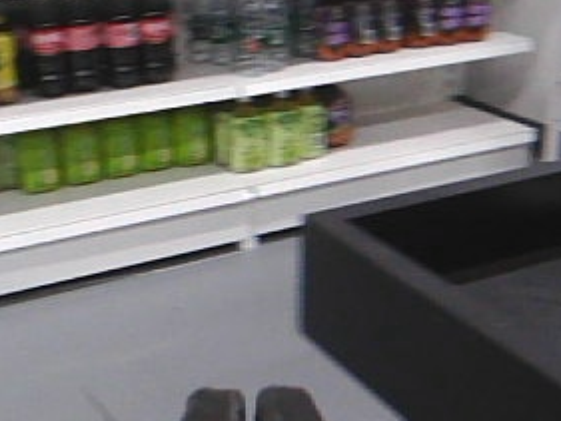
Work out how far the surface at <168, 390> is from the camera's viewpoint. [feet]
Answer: 6.5
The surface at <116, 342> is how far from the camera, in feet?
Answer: 7.2
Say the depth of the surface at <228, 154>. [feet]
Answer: 8.8
